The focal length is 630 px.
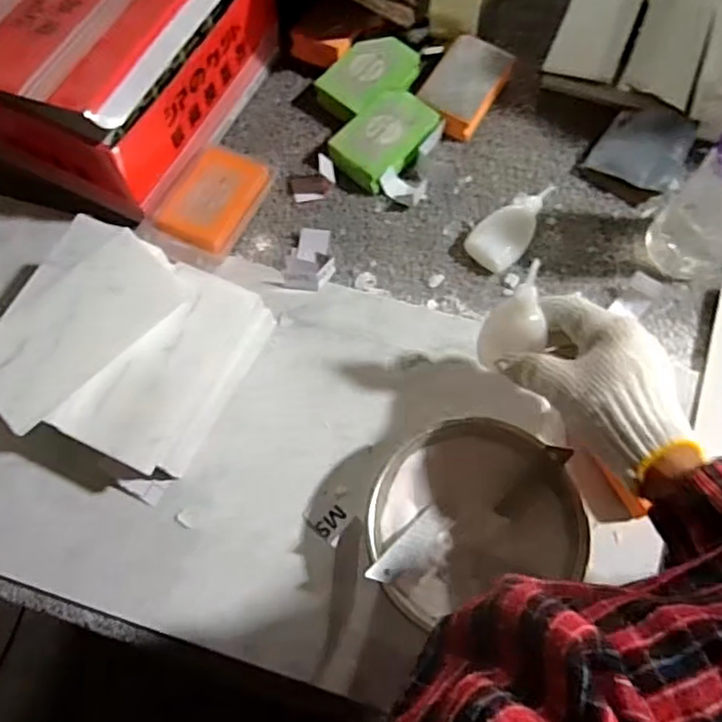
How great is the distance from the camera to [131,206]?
1.791 ft

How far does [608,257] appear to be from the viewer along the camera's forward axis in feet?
1.854

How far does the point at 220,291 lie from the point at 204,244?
78 millimetres

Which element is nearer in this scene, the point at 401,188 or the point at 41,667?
the point at 401,188

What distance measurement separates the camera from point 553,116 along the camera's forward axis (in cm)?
61.3

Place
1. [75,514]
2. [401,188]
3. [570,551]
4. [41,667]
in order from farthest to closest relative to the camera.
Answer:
[41,667] → [401,188] → [75,514] → [570,551]

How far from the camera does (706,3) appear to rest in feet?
2.080

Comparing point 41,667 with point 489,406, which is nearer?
point 489,406

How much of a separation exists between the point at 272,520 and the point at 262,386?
0.106m

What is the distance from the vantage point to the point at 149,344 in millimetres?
459

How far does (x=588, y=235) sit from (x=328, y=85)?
0.919 feet

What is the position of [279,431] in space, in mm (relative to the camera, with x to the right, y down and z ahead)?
(-65, 56, 501)

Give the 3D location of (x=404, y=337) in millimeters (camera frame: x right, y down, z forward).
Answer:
(37, -20, 533)

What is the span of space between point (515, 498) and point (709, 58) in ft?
1.570

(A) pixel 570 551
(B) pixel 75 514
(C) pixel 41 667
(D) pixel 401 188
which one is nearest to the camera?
(A) pixel 570 551

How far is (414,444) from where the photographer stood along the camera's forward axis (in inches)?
17.80

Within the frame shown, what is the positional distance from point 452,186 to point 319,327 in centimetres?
19.0

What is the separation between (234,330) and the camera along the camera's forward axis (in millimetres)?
485

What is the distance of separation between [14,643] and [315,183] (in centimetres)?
112.9

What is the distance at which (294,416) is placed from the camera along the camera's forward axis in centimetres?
50.6

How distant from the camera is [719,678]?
0.202 metres

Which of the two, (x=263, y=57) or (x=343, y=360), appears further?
(x=263, y=57)

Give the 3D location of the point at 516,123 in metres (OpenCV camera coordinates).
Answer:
(0.152, -0.231, 0.615)
